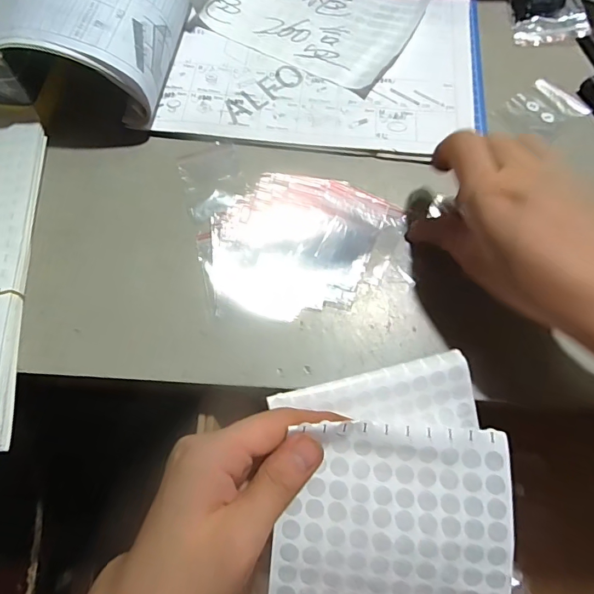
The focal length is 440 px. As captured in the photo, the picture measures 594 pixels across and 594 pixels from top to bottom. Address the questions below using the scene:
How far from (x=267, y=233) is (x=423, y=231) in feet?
0.393

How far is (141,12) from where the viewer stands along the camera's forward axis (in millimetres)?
313

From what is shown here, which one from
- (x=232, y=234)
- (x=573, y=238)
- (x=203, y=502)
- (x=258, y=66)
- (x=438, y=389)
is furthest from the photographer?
(x=258, y=66)

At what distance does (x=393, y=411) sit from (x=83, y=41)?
1.081ft

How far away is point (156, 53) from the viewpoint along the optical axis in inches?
12.70

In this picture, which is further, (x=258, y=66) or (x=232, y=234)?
(x=258, y=66)

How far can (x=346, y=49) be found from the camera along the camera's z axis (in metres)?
0.393

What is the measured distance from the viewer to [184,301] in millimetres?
308

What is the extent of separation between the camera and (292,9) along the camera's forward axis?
408 millimetres

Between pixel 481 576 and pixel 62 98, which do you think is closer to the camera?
pixel 481 576

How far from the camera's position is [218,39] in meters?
0.389

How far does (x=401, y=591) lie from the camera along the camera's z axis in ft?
0.836

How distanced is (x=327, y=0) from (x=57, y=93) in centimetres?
27.2

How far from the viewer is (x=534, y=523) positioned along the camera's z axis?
1.276ft

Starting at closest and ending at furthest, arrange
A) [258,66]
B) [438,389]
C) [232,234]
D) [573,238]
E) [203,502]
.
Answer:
[203,502] < [573,238] < [438,389] < [232,234] < [258,66]

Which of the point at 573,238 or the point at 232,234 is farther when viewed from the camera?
the point at 232,234

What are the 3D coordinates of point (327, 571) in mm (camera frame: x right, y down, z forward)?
(13, 147, 252)

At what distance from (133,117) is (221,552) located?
32.1cm

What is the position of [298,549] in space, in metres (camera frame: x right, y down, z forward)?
(-0.002, 0.136, 0.250)

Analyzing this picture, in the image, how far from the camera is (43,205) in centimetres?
32.1

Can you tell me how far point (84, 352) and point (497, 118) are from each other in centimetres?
37.3

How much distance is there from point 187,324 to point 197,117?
0.592 feet

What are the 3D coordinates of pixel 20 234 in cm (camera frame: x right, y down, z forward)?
(-20.9, -4.8, 30.2)
